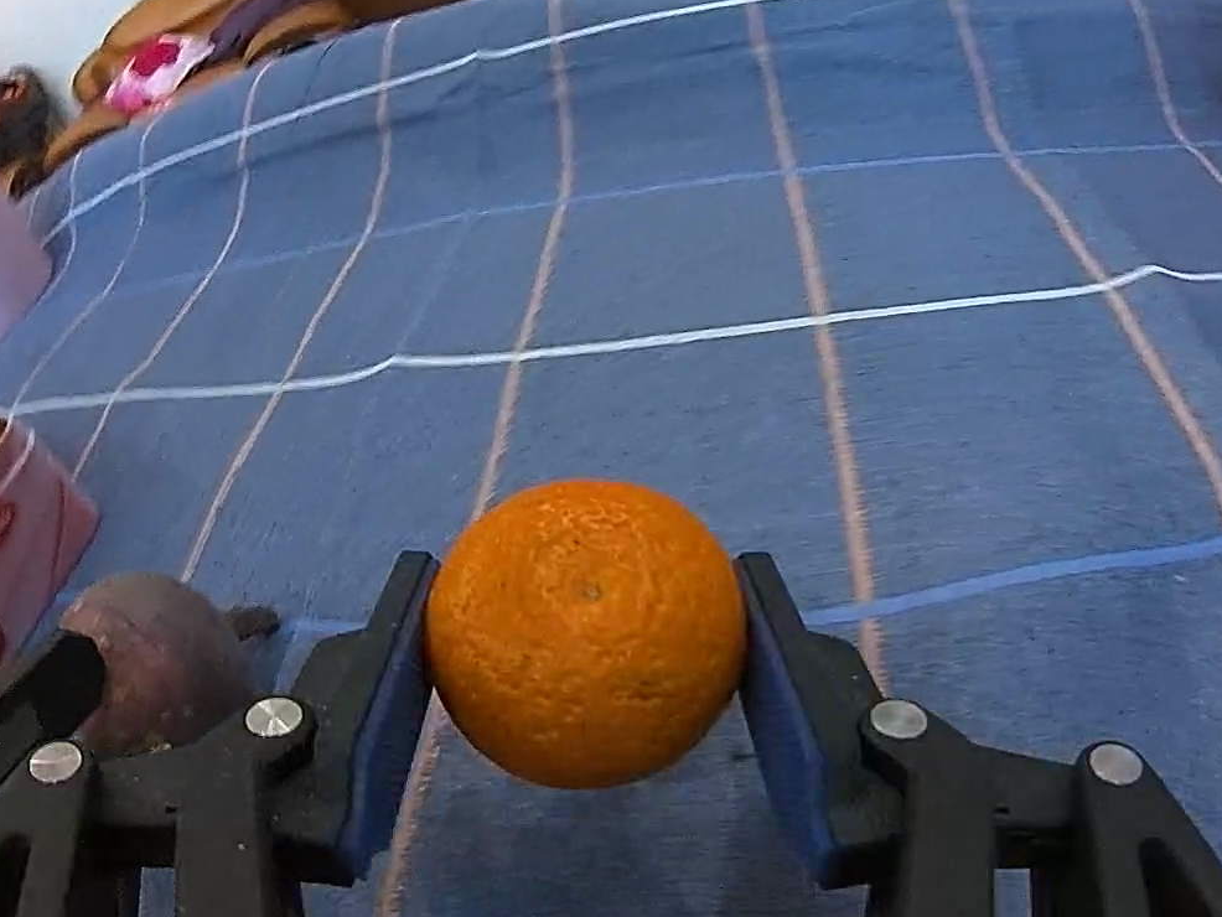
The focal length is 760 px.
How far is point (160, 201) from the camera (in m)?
0.39
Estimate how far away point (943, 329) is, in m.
0.19
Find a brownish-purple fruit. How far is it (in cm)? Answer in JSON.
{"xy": [174, 653], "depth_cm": 13.0}
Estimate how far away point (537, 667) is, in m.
0.09
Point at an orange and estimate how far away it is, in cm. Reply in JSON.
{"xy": [586, 631], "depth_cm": 9.0}
